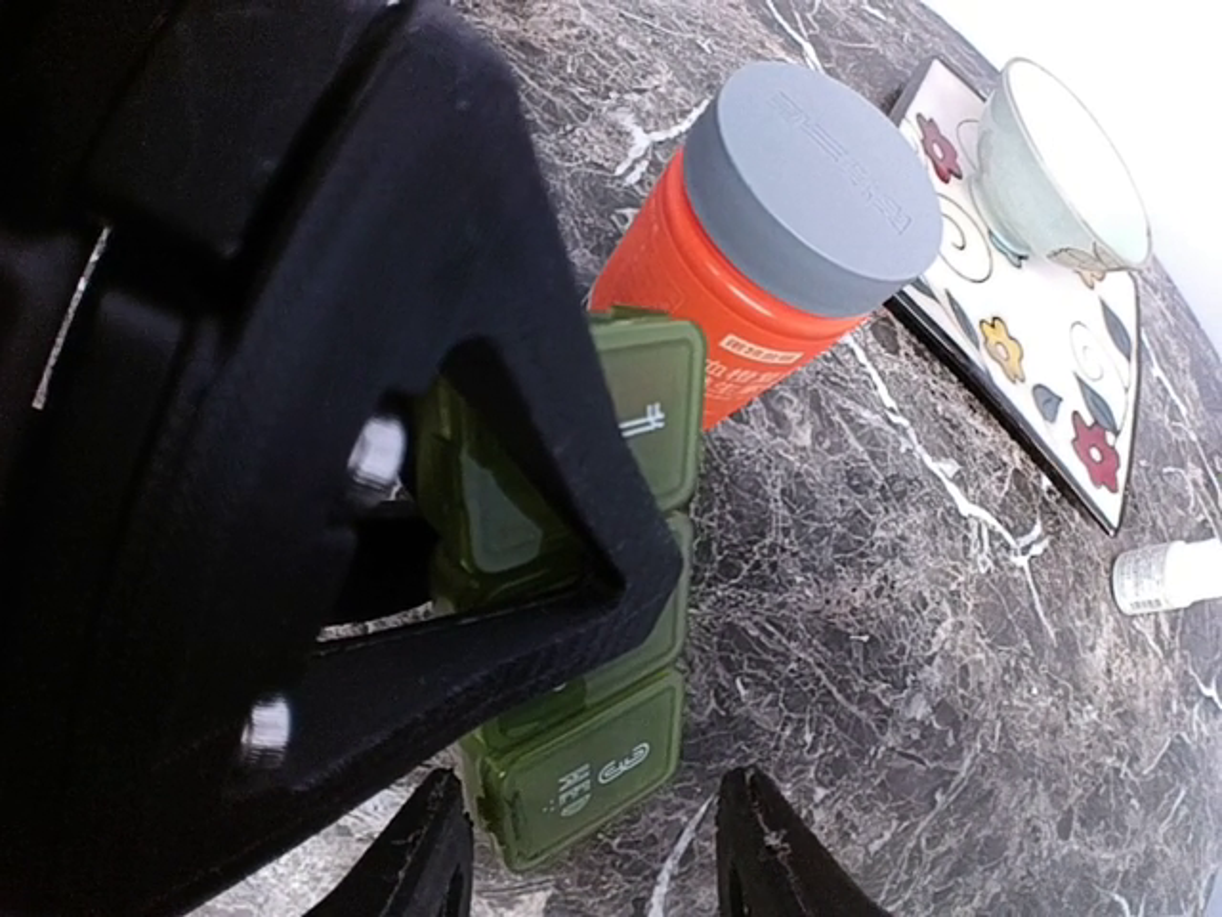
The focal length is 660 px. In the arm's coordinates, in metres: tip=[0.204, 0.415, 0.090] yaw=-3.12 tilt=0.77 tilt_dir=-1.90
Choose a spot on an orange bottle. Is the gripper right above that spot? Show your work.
Orange bottle: at (795, 214)
Spot straight below the gripper: (587, 786)
Gap right in the picture ≈ 0.024 m
Gap up in the picture ≈ 0.090 m
Picture right, in the arm's axes = (cos(yaw), sin(yaw)) = (cos(-3.12), sin(-3.12)) = (-1.000, -0.022)
Picture up, in the arm's axes = (-sin(yaw), cos(yaw)) = (0.022, -1.000)
Move = gap right × picture right + gap up × picture up = 0.024 × (-1.000, -0.022) + 0.090 × (0.022, -1.000) = (-0.022, -0.091) m
New position = tip + move = (0.204, 0.415) + (-0.022, -0.091) = (0.182, 0.324) m
Distance to move = √((-0.022)² + (-0.091)²) = 0.094 m
Lined up (within 0.02 m)? 0.094 ≥ 0.02, so no
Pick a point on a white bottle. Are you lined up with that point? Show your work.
White bottle: at (1142, 568)
Spot straight below the gripper: (587, 786)
Gap right in the picture ≈ 0.308 m
Gap up in the picture ≈ 0.036 m
Picture right, in the arm's axes = (cos(yaw), sin(yaw)) = (cos(-3.12), sin(-3.12)) = (-1.000, -0.022)
Picture up, in the arm's axes = (-sin(yaw), cos(yaw)) = (0.022, -1.000)
Move = gap right × picture right + gap up × picture up = 0.308 × (-1.000, -0.022) + 0.036 × (0.022, -1.000) = (-0.307, -0.043) m
New position = tip + move = (0.204, 0.415) + (-0.307, -0.043) = (-0.103, 0.372) m
Distance to move = √((-0.307)² + (-0.043)²) = 0.310 m
Lined up (within 0.02 m)? 0.310 ≥ 0.02, so no
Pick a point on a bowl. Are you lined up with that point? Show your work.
Bowl: at (1054, 191)
Spot straight below the gripper: (587, 786)
Gap right in the picture ≈ 0.206 m
Gap up in the picture ≈ 0.189 m
Picture right, in the arm's axes = (cos(yaw), sin(yaw)) = (cos(-3.12), sin(-3.12)) = (-1.000, -0.022)
Picture up, in the arm's axes = (-sin(yaw), cos(yaw)) = (0.022, -1.000)
Move = gap right × picture right + gap up × picture up = 0.206 × (-1.000, -0.022) + 0.189 × (0.022, -1.000) = (-0.202, -0.194) m
New position = tip + move = (0.204, 0.415) + (-0.202, -0.194) = (0.002, 0.221) m
Distance to move = √((-0.202)² + (-0.194)²) = 0.280 m
Lined up (within 0.02 m)? 0.280 ≥ 0.02, so no
